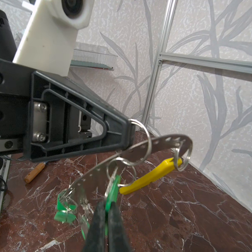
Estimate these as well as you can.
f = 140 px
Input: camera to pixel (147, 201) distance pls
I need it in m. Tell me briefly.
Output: Somewhere near 0.464 m.
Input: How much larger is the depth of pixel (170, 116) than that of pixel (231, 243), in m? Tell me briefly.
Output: It's 0.382 m farther away.
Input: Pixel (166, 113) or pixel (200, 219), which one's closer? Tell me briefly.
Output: Closer: pixel (200, 219)
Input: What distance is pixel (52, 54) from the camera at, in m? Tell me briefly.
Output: Maybe 0.117 m.
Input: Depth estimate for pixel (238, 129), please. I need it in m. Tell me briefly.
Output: Close to 0.567 m.
